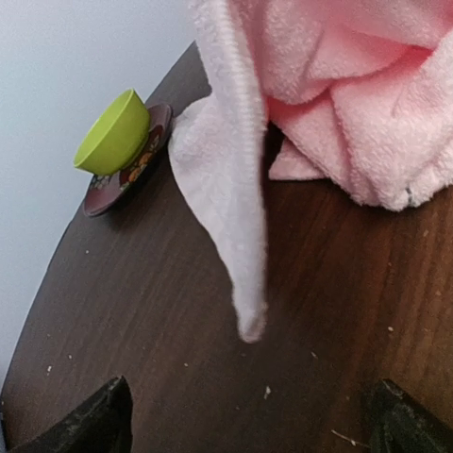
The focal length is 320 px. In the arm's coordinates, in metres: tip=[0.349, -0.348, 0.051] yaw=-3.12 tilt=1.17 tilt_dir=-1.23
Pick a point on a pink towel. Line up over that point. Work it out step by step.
Pink towel: pixel (369, 84)
Where the gripper would land: (303, 407)
Offset right in the picture ≈ 0.070 m
Offset up in the picture ≈ 0.115 m
Picture right, in the arm's axes = (cos(yaw), sin(yaw)) = (cos(-3.12), sin(-3.12)) = (-1.000, -0.022)
Picture up, in the arm's axes = (-sin(yaw), cos(yaw)) = (0.022, -1.000)
Move = offset right × picture right + offset up × picture up = 0.070 × (-1.000, -0.022) + 0.115 × (0.022, -1.000) = (-0.067, -0.117) m
Target = tip + move = (0.349, -0.348) + (-0.067, -0.117) = (0.282, -0.465) m
Distance to move = √((-0.067)² + (-0.117)²) = 0.135 m
Already lined up (within 0.02 m)? 0.135 ≥ 0.02, so no
